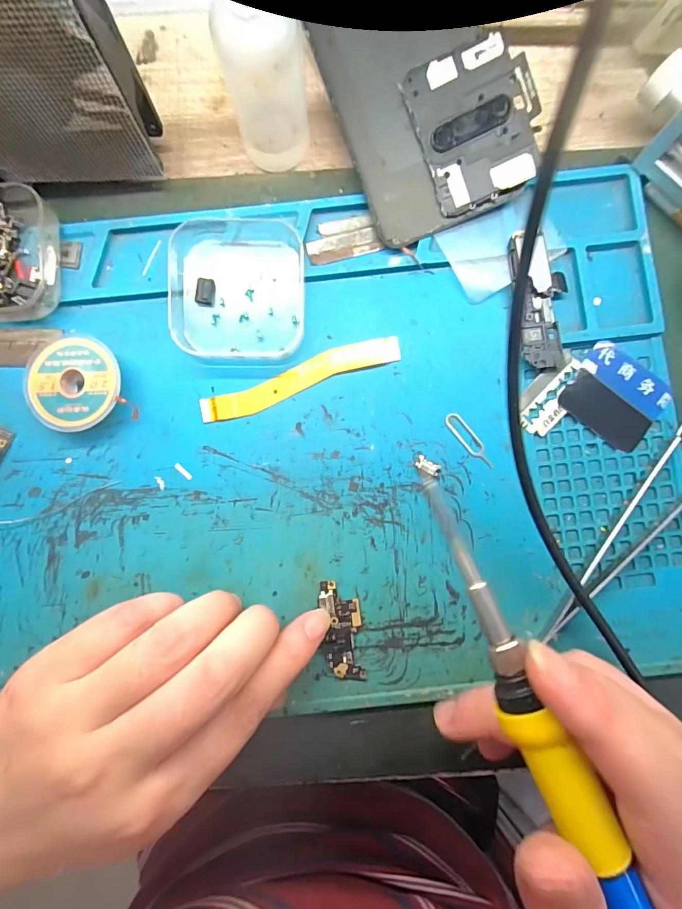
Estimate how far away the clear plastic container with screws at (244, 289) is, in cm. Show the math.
Edges: (235, 219), (235, 359)
True span ≈ 7.0 cm
Span in pixels = 359 - 219 = 140 px
Focal length ≈ 410 px
Distance from the camera = focal length · true span / span in pixels = 410 · 7.0 / 140 = 20.5 cm
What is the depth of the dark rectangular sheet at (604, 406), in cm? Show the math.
Edges: (566, 385), (640, 442)
True span ≈ 4.5 cm
Span in pixels = √((640 - 566)² + (442 - 385)²) = 93 px
Distance from the camera = focal length · true span / span in pixels = 410 · 4.5 / 93 = 19.8 cm
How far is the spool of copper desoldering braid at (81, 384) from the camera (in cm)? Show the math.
Edges: (25, 384), (121, 384)
True span ≈ 4.7 cm
Span in pixels = 121 - 25 = 96 px
Distance from the camera = focal length · true span / span in pixels = 410 · 4.7 / 96 = 20.1 cm
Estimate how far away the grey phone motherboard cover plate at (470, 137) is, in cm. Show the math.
Edges: (453, 50), (504, 201)
True span ≈ 7.5 cm
Span in pixels = √((504 - 453)² + (201 - 50)²) = 159 px
Distance from the camera = focal length · true span / span in pixels = 410 · 7.5 / 159 = 19.3 cm
